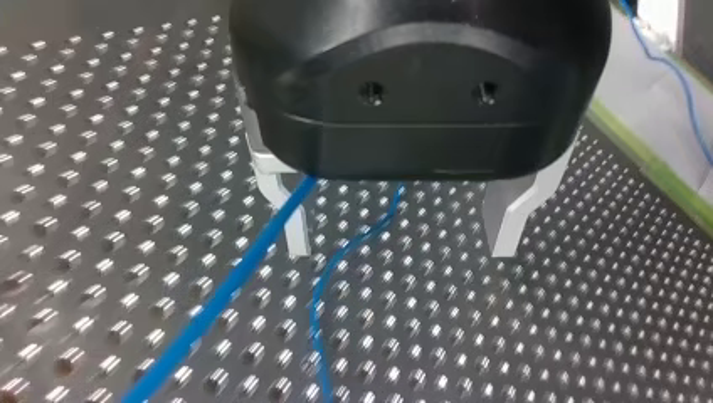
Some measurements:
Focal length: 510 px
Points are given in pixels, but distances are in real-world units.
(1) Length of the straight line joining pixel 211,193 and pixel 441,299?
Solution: Approx. 14.3 cm
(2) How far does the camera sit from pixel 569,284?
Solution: Approx. 36.0 cm
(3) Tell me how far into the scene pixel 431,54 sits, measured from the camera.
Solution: Approx. 7.3 cm
